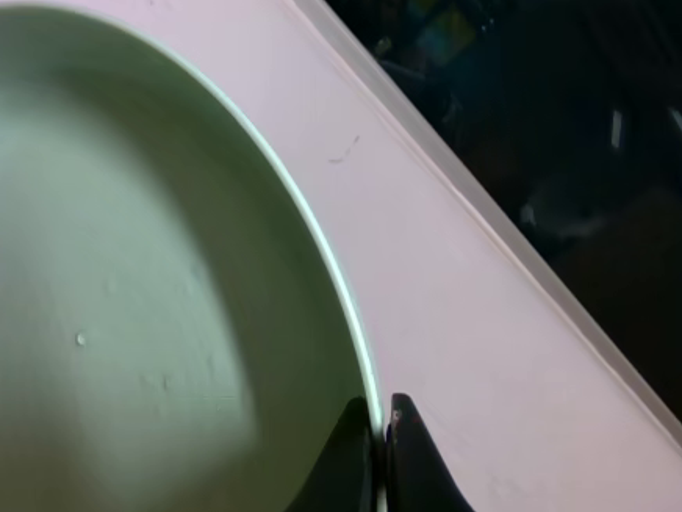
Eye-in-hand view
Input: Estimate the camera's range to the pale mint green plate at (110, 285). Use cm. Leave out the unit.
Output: 14.0
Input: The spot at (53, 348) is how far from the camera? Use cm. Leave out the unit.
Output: 14.7
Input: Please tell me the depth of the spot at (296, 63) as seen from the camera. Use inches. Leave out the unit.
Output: 18.4
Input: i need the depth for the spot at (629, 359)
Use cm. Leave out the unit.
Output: 75.4
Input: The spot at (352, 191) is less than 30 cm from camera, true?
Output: No.
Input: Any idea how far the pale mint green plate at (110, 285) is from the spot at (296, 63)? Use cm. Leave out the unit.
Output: 37.8
